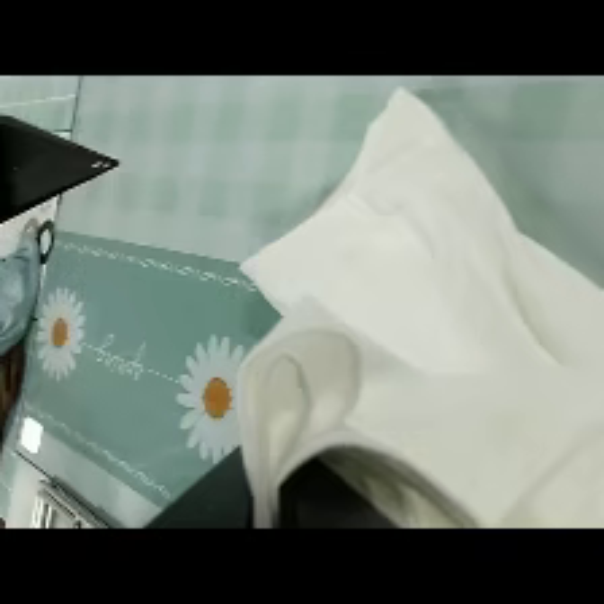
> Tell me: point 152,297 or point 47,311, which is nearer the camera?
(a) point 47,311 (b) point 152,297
(b) point 152,297
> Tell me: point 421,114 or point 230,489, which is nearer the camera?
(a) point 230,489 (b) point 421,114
(a) point 230,489
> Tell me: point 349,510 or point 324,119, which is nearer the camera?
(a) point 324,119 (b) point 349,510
(b) point 349,510
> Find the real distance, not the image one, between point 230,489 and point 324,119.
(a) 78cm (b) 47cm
(b) 47cm
